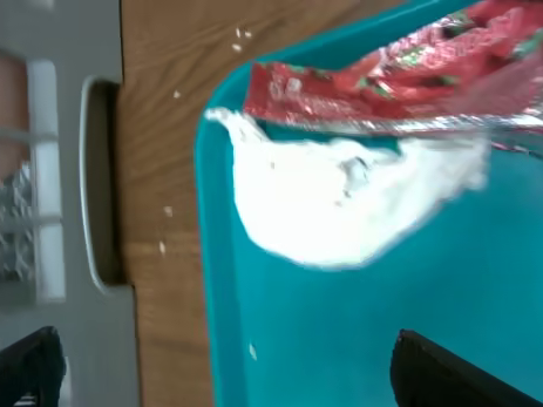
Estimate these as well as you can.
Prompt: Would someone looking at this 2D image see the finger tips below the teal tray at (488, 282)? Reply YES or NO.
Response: YES

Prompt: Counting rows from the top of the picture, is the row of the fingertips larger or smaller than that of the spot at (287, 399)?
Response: smaller

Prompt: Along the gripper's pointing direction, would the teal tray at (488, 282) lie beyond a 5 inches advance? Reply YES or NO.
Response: NO

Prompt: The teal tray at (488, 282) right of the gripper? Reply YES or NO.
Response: YES

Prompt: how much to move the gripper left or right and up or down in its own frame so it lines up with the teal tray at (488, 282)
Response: right: 4.5 inches, then down: 1.0 inches

